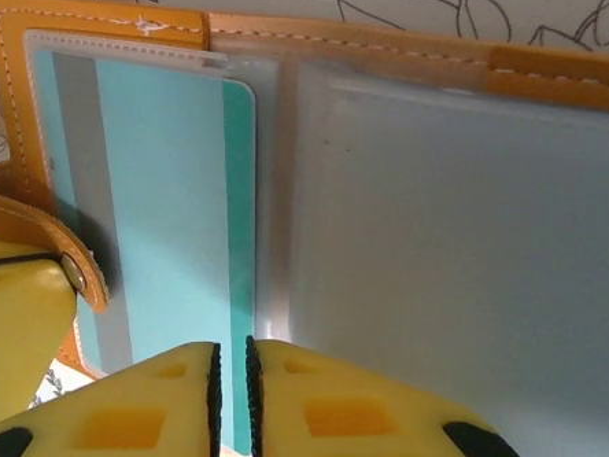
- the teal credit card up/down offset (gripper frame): 1.2 inches up.
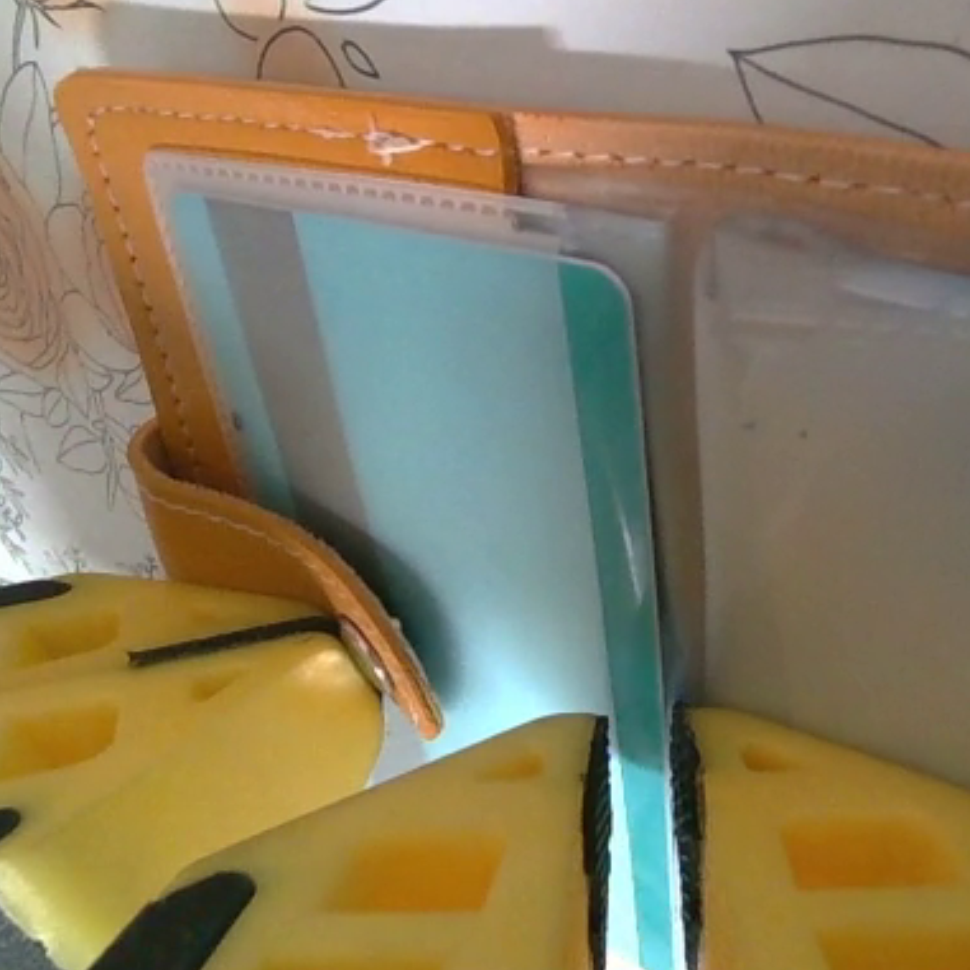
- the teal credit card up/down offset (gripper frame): 1.3 inches up.
